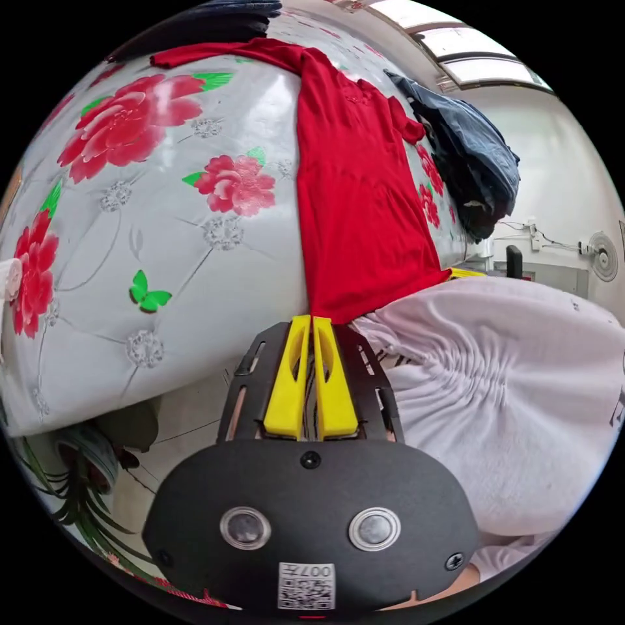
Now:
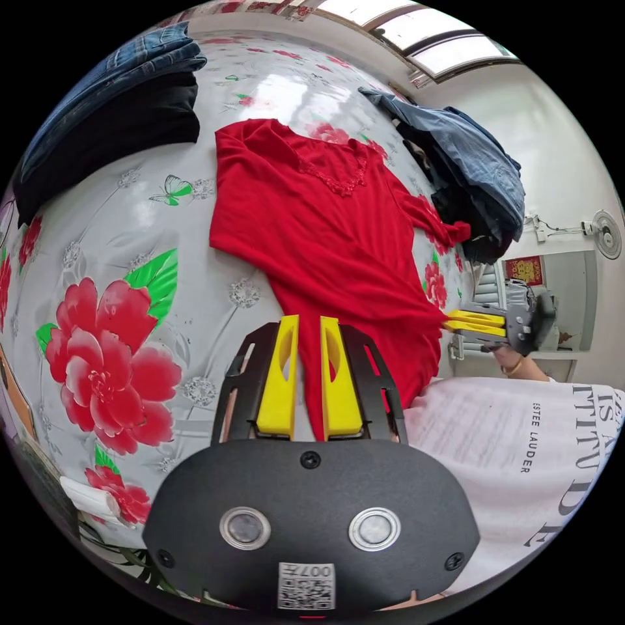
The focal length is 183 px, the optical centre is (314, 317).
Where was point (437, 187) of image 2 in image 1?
[438, 153]
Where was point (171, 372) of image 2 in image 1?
[193, 114]
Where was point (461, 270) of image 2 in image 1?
[454, 222]
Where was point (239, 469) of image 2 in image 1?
on the gripper
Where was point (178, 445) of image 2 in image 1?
[146, 168]
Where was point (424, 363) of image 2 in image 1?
[420, 247]
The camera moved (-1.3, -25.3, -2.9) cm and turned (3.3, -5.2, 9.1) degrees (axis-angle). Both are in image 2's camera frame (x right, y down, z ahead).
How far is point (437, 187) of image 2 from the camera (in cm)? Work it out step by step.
Same point in image 1: (438, 153)
Lens distortion: too large to triangulate
Estimated depth ≈ 50.4 cm
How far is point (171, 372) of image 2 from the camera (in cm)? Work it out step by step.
Same point in image 1: (193, 114)
Lens distortion: too large to triangulate
Estimated depth ≈ 14.8 cm
